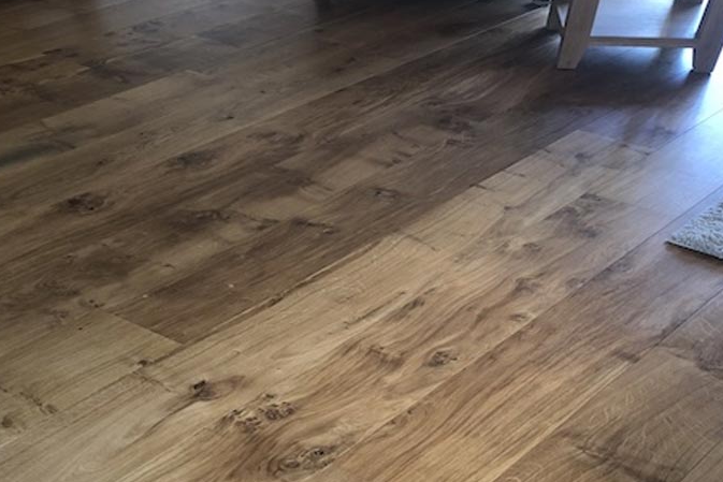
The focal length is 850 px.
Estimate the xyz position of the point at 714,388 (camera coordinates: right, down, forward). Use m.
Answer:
(0.58, 0.24, 1.43)

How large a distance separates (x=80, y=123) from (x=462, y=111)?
101 centimetres

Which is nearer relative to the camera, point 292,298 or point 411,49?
point 292,298

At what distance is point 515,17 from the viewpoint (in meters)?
2.89

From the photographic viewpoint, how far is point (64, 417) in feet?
4.35

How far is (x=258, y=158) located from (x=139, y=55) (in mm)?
774

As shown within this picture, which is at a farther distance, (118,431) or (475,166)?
(475,166)

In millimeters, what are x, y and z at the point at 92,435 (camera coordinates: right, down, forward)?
(-414, 300, 1297)

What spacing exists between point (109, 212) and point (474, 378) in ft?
2.92

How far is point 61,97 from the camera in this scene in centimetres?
232

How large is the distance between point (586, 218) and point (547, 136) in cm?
39

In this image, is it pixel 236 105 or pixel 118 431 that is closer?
pixel 118 431

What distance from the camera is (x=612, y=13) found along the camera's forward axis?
2.68m

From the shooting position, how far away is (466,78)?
8.09 feet

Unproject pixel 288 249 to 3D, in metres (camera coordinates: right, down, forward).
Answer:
(-0.15, 0.02, 1.73)

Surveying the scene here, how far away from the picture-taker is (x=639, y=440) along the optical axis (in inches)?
52.1

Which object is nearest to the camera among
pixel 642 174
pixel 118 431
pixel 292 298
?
pixel 118 431

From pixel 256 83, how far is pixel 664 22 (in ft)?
4.12

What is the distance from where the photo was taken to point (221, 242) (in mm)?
1748

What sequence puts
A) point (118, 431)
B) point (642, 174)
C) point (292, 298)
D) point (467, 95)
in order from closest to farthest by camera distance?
1. point (118, 431)
2. point (292, 298)
3. point (642, 174)
4. point (467, 95)

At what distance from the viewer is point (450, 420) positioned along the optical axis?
4.42 ft

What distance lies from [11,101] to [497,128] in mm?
1317

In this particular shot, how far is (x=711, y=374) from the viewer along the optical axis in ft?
4.77
